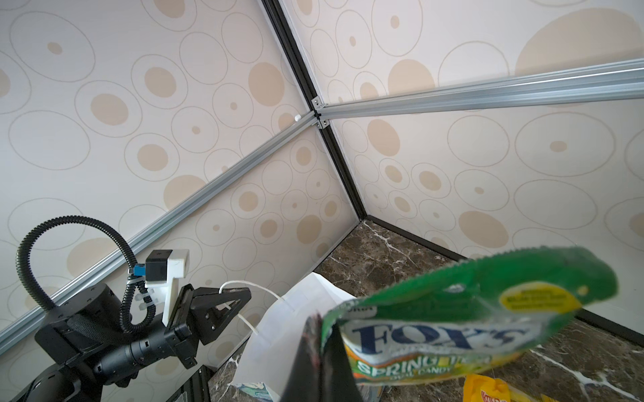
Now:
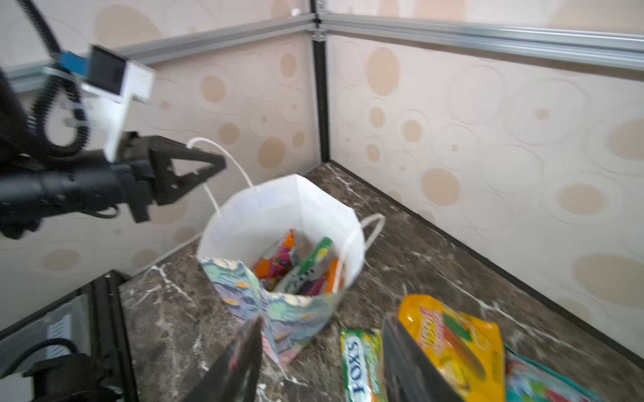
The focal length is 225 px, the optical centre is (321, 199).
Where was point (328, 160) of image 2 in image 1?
[365, 216]
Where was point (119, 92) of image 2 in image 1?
[166, 279]
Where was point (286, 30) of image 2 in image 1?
[294, 133]
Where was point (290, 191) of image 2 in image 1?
[314, 286]
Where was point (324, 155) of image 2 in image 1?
[359, 213]
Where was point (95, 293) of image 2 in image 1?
[192, 390]
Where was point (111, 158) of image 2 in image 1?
[166, 324]
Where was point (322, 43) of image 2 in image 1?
[327, 127]
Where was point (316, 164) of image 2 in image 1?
[355, 223]
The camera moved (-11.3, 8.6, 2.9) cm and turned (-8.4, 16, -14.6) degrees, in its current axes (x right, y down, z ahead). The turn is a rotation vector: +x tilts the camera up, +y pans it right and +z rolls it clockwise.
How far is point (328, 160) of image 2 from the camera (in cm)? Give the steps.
In image 1: (365, 216)
Lens distortion: small
Corrected for the turn = (365, 216) rotated by (8.4, -16, 14.6) degrees = (301, 186)
Shift in x = 301 - 328 = -27 px
Pixels from centre = 301 - 321 = -20 px
Depth = (focal length * move right - pixels from centre * move ahead) / shift = (225 * (-11.3) - (-20) * 2.9) / (-27) = (-2542.5 - (-58)) / (-27) = -2484.5 / (-27) = 92.0 cm
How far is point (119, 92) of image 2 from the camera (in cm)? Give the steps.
In image 1: (166, 279)
Lens distortion: small, but non-square pixels can throw off triangulation
Depth by eye ~ 20.7 cm
